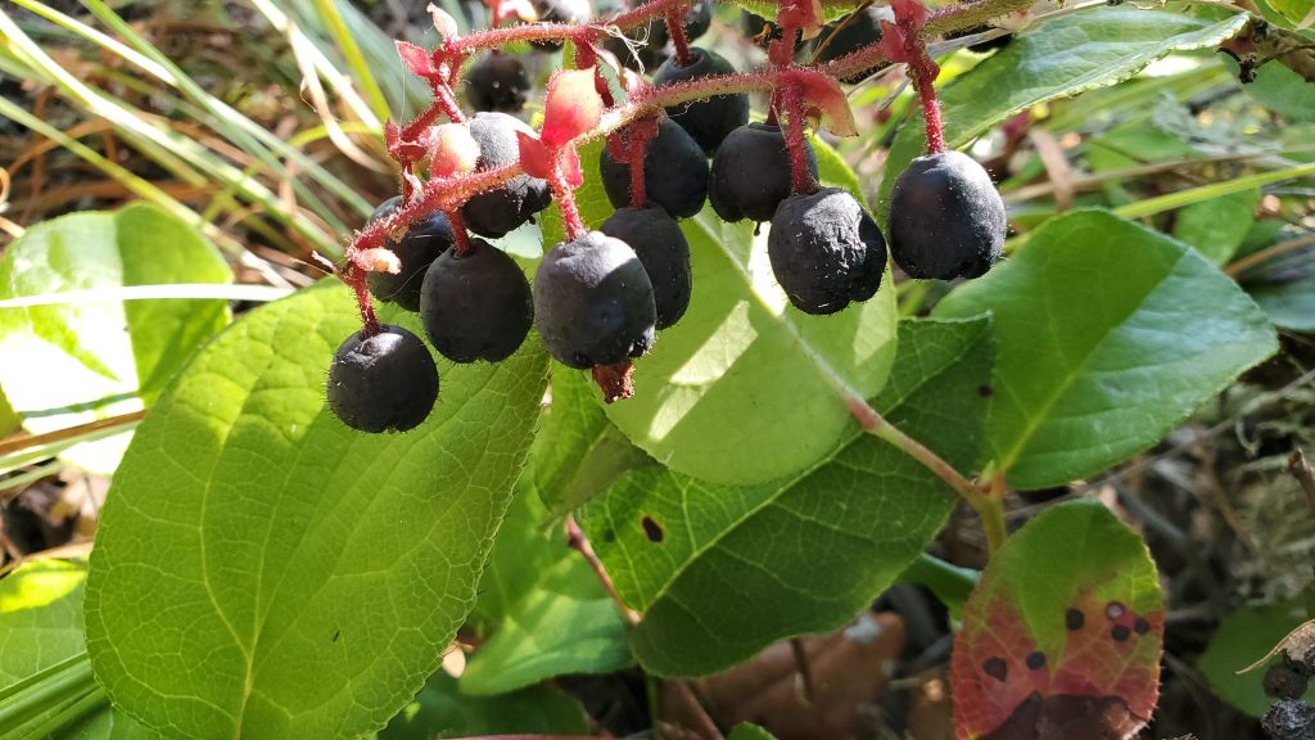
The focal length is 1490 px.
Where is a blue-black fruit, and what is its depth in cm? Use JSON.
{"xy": [593, 302], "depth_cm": 10.7}
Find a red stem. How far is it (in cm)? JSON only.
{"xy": [798, 141], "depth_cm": 11.6}
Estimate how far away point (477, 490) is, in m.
0.134
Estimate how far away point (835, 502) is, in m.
0.156
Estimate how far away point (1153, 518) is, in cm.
20.2
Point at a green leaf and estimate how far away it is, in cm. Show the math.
Position in the image: (795, 520)
Edge pixels: (633, 639), (988, 374)
Span in the image = √((988 − 633)² + (639 − 374)²) = 443 px
True span ≈ 4.7 cm
Distance = focal length × true span ÷ span in the image = 1490 × 4.7 ÷ 443 = 15.8 cm
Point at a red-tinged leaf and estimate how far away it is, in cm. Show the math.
Position in the image: (1061, 634)
Edge pixels: (1008, 739), (1116, 520)
Span in the image = √((1116 − 1008)² + (739 − 520)²) = 244 px
True span ≈ 2.4 cm
Distance = focal length × true span ÷ span in the image = 1490 × 2.4 ÷ 244 = 14.7 cm
